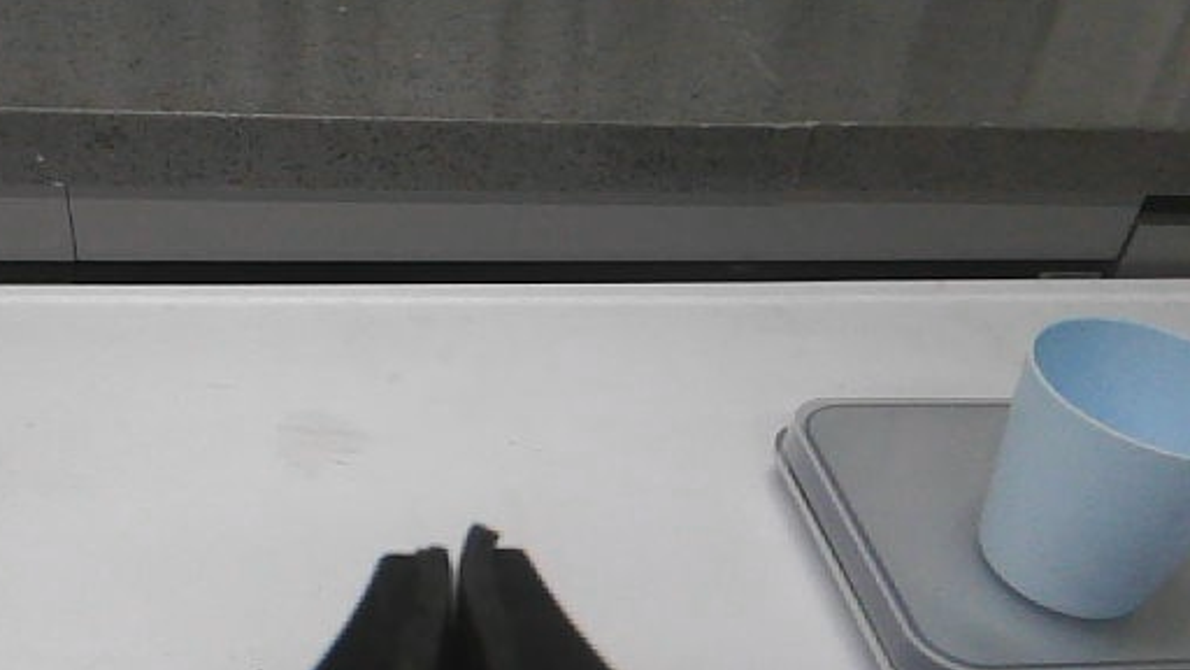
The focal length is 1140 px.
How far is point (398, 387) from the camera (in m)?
0.52
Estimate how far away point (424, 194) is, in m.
0.56
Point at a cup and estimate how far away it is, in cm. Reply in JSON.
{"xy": [1086, 517], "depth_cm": 36.4}
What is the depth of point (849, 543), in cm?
42.1
